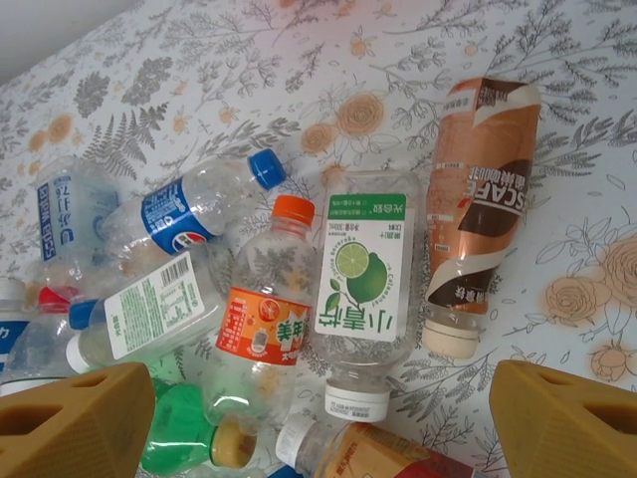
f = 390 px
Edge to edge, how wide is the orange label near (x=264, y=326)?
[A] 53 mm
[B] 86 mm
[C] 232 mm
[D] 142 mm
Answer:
A
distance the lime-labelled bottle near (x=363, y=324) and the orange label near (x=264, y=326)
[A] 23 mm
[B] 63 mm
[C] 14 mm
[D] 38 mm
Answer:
B
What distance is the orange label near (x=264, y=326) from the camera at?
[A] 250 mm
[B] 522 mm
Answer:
A
